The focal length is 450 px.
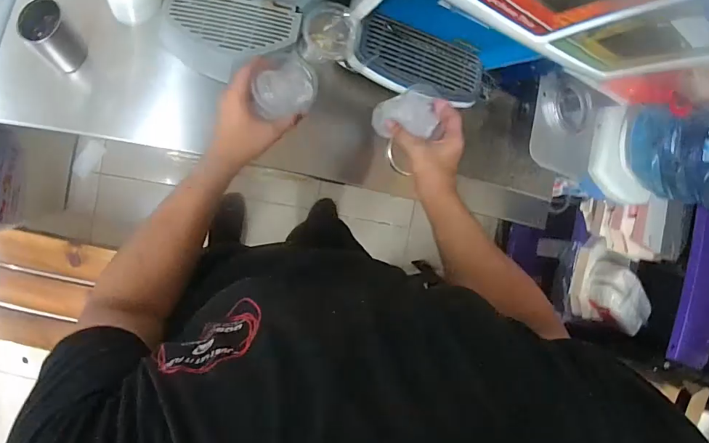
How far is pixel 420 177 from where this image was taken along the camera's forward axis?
2.048 ft

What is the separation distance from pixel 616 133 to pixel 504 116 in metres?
0.280

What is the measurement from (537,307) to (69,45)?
763 mm

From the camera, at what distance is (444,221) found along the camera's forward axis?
0.598m

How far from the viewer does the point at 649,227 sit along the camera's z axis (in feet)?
3.709

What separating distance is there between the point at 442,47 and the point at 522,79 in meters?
0.236

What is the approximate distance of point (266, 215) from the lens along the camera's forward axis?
5.158 feet

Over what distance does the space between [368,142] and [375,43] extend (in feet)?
0.836

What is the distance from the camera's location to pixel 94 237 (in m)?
1.369

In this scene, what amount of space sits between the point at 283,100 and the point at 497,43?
41.9cm

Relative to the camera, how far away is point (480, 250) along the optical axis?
1.845ft

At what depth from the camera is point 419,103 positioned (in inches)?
26.26

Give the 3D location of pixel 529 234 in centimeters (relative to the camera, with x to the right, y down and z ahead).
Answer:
(63.4, 4.3, 154.7)

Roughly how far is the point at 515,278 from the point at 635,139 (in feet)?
1.976

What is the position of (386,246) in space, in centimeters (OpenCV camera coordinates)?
(12.2, 9.7, 172.0)

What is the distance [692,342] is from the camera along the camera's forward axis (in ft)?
3.111

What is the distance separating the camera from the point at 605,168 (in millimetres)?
917

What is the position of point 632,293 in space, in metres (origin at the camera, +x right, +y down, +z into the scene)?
(0.879, 0.222, 1.211)
